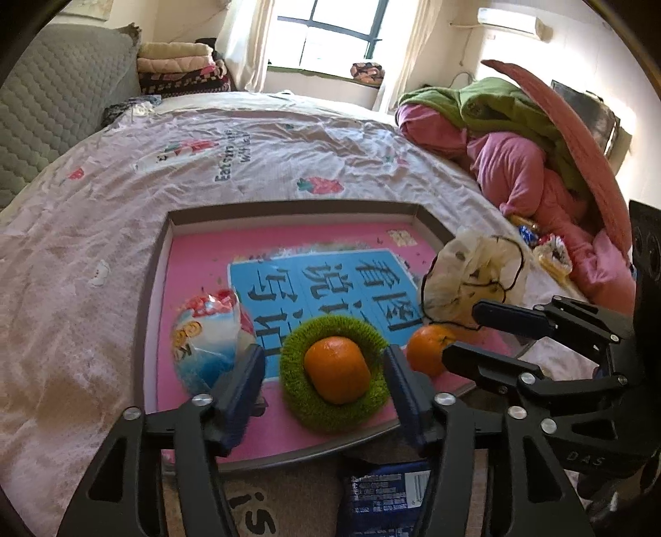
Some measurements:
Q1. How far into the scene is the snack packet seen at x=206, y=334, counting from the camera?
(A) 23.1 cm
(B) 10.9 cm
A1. B

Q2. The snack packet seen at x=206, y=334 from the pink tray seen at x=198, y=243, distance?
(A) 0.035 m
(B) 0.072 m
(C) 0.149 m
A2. C

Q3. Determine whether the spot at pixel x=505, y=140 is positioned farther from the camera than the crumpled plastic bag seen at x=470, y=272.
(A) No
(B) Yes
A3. B

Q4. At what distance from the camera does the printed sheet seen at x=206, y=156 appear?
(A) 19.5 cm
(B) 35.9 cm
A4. B

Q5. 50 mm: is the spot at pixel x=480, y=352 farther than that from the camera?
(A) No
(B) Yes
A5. B

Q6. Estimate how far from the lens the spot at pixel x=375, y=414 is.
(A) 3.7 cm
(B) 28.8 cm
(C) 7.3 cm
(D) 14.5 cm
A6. D

